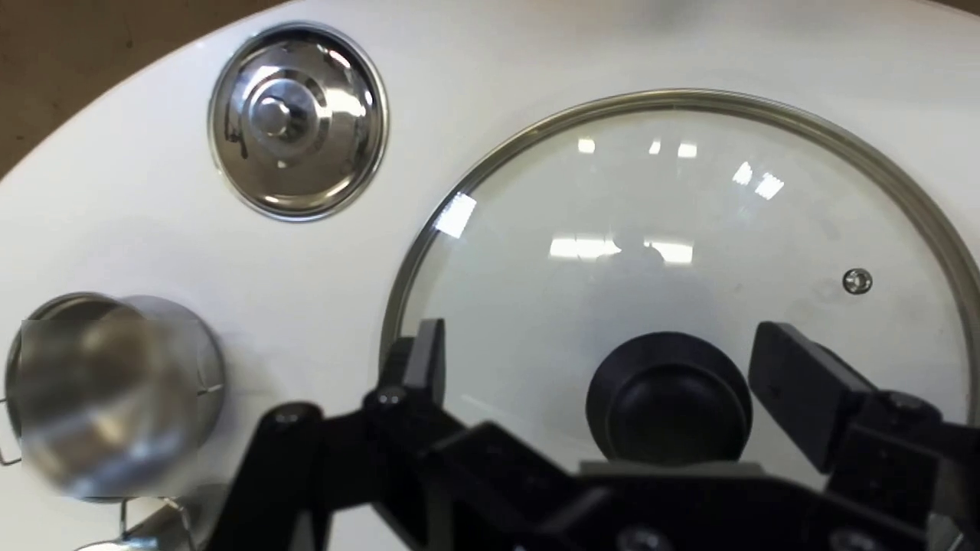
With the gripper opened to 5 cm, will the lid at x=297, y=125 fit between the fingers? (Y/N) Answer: N
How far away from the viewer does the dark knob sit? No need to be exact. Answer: 19 cm
